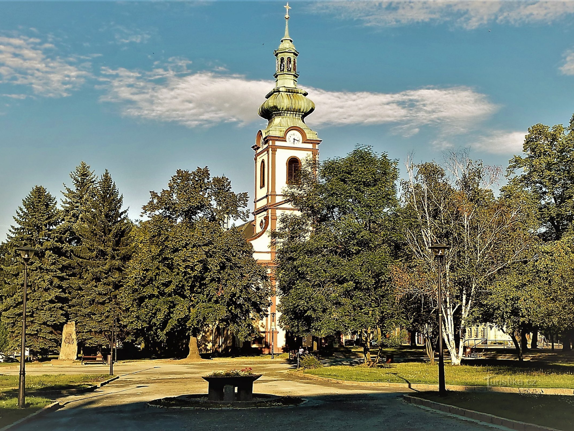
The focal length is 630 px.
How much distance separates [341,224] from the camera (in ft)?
117

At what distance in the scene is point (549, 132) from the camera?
41832 mm

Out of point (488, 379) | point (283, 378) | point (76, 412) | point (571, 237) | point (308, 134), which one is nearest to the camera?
point (76, 412)

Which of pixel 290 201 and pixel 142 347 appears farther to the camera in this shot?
pixel 142 347

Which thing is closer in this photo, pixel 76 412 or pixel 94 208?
pixel 76 412

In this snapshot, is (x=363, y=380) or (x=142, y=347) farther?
(x=142, y=347)

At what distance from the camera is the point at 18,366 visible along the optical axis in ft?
129

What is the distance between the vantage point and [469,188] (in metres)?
38.2

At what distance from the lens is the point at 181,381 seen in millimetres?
27973

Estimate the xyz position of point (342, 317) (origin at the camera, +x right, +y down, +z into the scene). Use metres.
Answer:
(2.94, 5.37, 33.33)

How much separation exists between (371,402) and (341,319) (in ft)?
44.9

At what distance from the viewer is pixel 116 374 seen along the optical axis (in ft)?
104

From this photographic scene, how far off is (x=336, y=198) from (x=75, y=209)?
2430 cm

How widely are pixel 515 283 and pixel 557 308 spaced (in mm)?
7153

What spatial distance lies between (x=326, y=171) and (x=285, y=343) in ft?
75.6

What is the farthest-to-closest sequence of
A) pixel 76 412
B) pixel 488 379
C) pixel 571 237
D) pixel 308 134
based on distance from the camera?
pixel 308 134
pixel 571 237
pixel 488 379
pixel 76 412

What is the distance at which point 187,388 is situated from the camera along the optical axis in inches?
959

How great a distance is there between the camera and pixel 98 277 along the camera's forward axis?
47.2m

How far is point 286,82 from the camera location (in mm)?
63251

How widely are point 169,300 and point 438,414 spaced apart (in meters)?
29.0

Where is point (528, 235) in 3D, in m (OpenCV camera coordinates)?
(14.03, 1.16, 36.53)

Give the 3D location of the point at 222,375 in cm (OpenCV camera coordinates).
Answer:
(-204, 504, 1985)

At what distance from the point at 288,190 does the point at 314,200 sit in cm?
550
